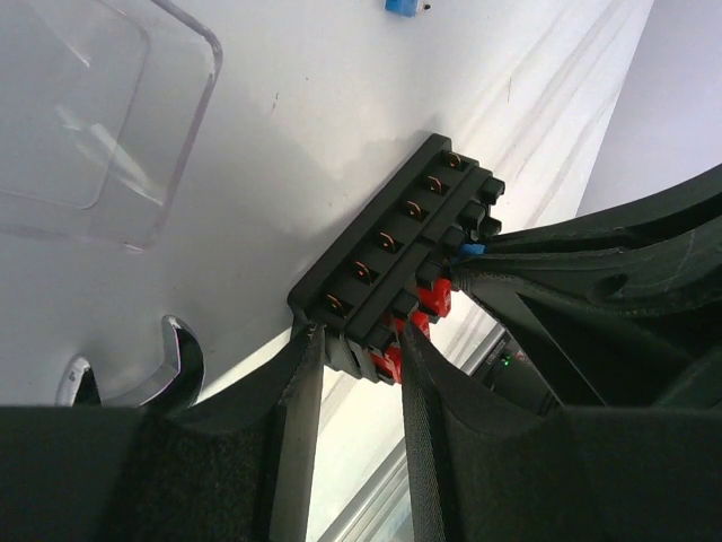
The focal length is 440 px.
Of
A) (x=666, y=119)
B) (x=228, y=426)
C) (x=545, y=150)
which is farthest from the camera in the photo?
(x=666, y=119)

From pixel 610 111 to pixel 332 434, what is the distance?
0.486m

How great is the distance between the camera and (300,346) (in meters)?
0.118

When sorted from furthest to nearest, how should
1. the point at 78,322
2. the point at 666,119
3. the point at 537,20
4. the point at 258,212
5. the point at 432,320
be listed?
the point at 666,119 → the point at 537,20 → the point at 432,320 → the point at 258,212 → the point at 78,322

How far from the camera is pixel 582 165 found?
19.07 inches

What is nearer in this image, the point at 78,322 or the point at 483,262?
the point at 78,322

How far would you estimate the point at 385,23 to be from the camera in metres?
0.131

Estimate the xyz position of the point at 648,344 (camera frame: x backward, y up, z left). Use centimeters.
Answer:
(-11.0, -1.8, -7.2)

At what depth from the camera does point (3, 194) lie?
7.2cm

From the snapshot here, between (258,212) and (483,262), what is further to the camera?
(483,262)

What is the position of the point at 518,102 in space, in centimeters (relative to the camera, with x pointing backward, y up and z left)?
(-24.6, 9.6, -8.8)

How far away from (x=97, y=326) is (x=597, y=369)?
12.7cm

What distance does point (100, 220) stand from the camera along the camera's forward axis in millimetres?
87

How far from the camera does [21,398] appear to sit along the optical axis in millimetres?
88

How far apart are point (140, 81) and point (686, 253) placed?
108 mm

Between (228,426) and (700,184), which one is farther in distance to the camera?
(700,184)

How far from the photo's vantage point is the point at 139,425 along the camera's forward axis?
3.3cm

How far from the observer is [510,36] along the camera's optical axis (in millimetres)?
205

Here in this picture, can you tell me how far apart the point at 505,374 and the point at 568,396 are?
336 mm

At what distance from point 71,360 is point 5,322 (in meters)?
0.016

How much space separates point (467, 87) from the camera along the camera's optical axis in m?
0.190

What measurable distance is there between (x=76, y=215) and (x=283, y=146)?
54 millimetres

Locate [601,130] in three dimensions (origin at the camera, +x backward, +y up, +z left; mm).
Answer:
(-494, 161, -271)
